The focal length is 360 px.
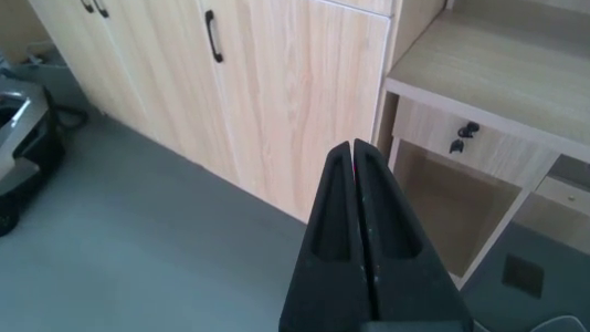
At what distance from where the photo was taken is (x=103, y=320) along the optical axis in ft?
3.017

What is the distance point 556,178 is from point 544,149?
0.063 meters

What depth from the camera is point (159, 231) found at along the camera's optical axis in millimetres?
1059

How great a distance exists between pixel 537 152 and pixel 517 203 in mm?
128

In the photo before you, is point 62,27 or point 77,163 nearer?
point 62,27

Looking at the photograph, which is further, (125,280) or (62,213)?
(62,213)

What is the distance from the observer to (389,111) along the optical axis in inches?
26.10

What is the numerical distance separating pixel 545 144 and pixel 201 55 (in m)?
0.670

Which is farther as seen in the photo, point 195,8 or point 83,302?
point 83,302

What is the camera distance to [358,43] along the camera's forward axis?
1.901 feet

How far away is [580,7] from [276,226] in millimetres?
870

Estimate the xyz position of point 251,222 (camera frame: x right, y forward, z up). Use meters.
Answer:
(-0.124, 1.060, -0.165)

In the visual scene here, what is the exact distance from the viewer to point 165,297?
945 millimetres

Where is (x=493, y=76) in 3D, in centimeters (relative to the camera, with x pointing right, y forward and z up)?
(33.2, 58.8, 14.9)

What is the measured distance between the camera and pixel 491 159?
0.601m

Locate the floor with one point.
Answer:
(161, 239)

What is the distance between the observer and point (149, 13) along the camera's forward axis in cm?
80.5

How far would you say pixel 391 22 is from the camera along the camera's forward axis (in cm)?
53.7
